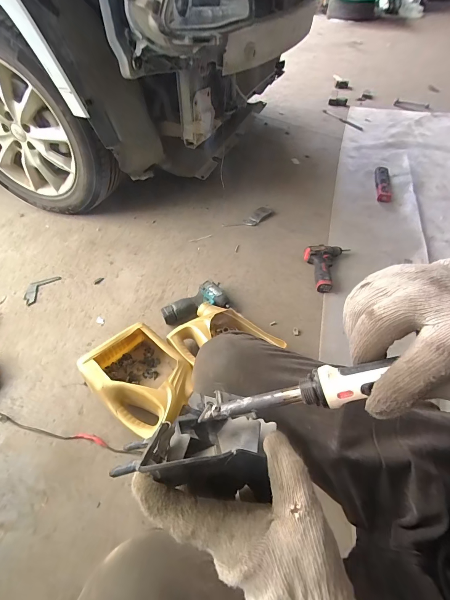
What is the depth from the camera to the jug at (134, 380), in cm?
74.6
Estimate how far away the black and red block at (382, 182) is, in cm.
141.7
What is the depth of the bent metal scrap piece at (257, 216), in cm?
127.5
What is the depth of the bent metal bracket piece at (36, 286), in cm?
104.4
